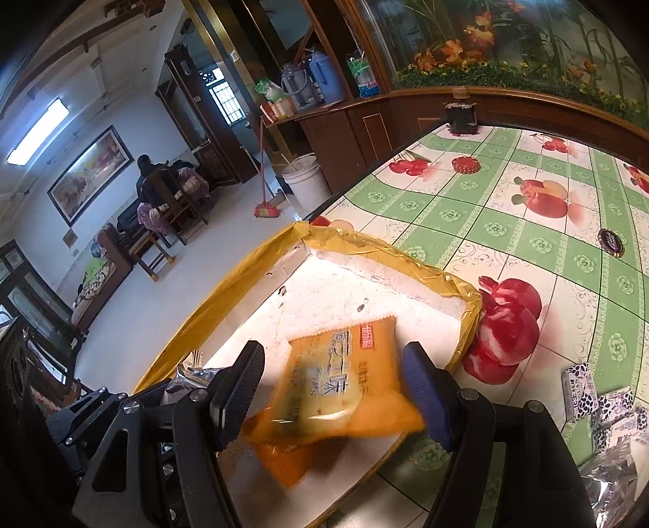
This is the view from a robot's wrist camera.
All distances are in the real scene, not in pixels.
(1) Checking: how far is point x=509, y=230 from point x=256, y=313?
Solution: ~257mm.
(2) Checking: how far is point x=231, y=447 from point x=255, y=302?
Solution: ~137mm.
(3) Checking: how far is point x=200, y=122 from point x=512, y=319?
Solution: ~3922mm.
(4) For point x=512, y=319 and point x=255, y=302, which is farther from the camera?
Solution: Point x=255, y=302.
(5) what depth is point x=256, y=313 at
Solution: ~235mm.
